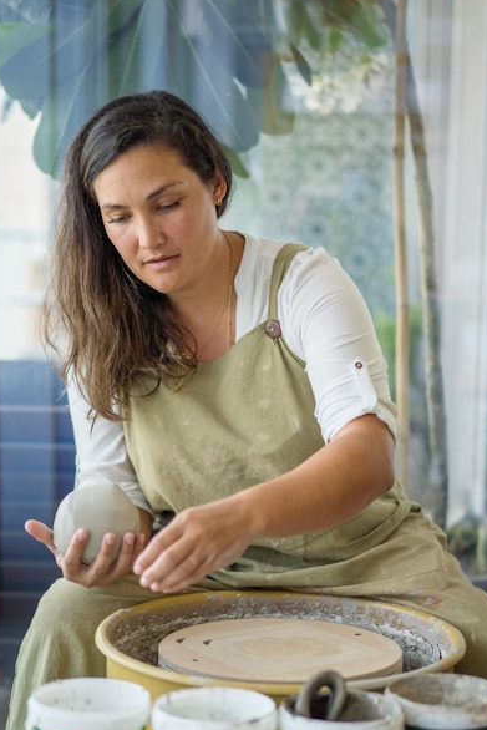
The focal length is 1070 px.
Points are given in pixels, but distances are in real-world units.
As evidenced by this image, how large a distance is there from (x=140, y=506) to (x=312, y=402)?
329mm

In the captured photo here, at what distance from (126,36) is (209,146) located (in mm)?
984

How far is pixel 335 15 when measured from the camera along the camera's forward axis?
258 centimetres

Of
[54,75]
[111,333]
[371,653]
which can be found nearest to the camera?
[371,653]

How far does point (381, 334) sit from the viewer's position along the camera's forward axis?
268 centimetres

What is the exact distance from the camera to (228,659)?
4.54 ft

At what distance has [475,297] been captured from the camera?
8.89 ft

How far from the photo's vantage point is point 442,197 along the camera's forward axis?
2.65m

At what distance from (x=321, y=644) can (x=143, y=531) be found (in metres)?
0.37

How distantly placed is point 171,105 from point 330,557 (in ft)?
2.44

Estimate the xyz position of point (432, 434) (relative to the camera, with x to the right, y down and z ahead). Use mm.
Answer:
(481, 176, 2716)

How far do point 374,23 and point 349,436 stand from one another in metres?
1.49

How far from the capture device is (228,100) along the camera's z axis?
101 inches

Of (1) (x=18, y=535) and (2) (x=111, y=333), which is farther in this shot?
(1) (x=18, y=535)

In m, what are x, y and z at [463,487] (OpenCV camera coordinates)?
(0.57, 0.32, 2.76)

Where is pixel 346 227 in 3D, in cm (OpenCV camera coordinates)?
(26, -34, 266)

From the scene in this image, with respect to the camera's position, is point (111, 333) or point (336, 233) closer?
point (111, 333)

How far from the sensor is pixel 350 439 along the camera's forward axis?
1.43 m

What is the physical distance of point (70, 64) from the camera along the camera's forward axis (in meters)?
2.52

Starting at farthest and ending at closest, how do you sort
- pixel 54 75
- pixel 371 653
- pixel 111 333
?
1. pixel 54 75
2. pixel 111 333
3. pixel 371 653

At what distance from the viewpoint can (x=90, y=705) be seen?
1102 millimetres

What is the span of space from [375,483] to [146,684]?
393mm
